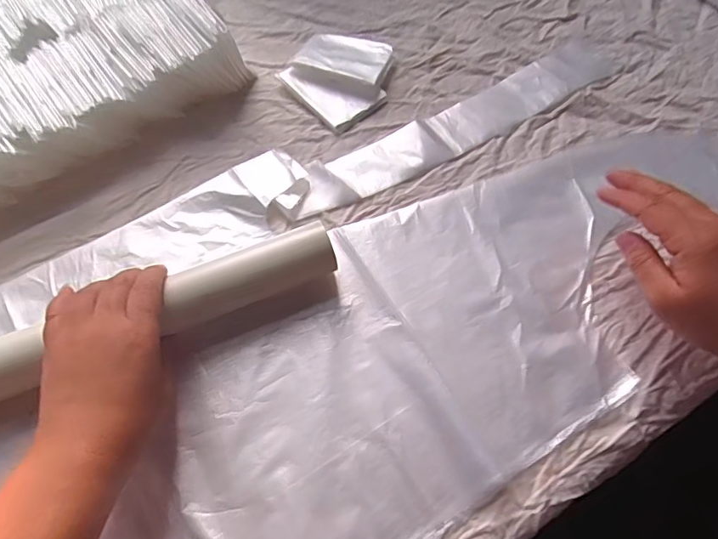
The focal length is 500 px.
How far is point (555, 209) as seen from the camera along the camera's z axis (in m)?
0.416

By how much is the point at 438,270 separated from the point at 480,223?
5.8 centimetres

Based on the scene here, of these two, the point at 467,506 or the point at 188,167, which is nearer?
the point at 467,506

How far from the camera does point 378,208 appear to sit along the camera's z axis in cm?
41.6

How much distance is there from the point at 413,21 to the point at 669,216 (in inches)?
12.73

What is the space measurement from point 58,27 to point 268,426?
0.382 metres

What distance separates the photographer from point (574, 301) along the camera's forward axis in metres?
0.379

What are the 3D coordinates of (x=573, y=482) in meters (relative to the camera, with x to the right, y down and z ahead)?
(0.139, 0.137, 0.328)

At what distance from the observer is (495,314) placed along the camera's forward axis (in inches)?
14.70

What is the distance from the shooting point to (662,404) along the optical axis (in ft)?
1.146

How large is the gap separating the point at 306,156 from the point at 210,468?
10.20 inches

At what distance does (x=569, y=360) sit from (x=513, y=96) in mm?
250

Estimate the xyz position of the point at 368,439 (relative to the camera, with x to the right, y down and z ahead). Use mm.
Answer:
(6, 112, 333)

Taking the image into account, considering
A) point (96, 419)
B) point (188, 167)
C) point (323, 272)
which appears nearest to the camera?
point (96, 419)

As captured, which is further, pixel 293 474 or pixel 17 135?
pixel 17 135

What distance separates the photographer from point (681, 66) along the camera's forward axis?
486mm

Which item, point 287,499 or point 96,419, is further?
point 287,499

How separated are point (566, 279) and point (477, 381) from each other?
110 millimetres

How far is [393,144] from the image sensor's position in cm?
44.2

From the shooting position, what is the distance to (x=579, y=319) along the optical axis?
37.3 cm

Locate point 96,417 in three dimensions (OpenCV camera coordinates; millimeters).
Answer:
(-139, 78, 264)

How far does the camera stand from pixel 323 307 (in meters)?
0.374

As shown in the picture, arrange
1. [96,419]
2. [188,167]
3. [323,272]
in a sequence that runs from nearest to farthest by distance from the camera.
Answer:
[96,419], [323,272], [188,167]
